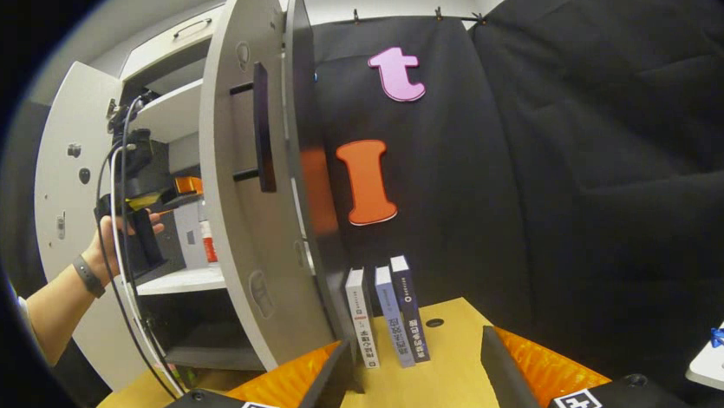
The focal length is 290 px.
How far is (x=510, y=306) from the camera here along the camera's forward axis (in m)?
0.926

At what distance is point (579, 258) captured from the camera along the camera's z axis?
696 mm

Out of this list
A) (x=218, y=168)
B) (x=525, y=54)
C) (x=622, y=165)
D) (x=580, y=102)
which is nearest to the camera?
(x=218, y=168)

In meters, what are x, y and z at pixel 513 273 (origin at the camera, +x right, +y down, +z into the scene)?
(0.584, 0.306, 0.925)

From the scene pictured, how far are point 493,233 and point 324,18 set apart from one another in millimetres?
1294

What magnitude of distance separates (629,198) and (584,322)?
1.741 ft

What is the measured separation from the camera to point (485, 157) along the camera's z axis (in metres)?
0.937

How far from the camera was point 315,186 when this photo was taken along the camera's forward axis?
560mm

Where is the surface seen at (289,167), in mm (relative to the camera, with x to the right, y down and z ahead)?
(-127, -71, 466)

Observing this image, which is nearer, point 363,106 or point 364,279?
point 364,279

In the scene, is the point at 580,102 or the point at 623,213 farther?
the point at 580,102

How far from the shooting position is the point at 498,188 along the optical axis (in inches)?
36.68

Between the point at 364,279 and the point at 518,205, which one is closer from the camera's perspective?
the point at 364,279

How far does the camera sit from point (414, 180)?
943 mm

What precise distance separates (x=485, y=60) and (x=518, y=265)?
100.5 centimetres

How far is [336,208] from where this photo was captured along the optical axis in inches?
36.76

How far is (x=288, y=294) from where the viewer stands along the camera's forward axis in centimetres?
32.0

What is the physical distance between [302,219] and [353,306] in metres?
0.274

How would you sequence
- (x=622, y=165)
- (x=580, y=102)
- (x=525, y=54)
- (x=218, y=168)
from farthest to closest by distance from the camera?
(x=525, y=54) > (x=580, y=102) > (x=622, y=165) > (x=218, y=168)

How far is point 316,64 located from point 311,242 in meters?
0.840

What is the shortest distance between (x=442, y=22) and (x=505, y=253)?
1189 mm

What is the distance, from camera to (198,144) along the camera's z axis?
0.780m

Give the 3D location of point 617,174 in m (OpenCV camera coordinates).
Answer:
(0.734, -0.119, 0.548)
